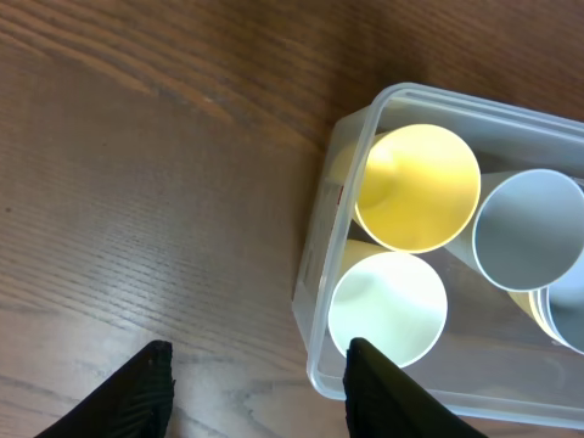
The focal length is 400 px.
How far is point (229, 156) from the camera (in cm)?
30.0
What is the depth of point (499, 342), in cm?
35.6
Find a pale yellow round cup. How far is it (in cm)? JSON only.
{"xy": [415, 206], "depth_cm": 27.5}
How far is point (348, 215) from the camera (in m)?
0.219
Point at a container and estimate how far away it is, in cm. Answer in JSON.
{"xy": [503, 375], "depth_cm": 36.3}
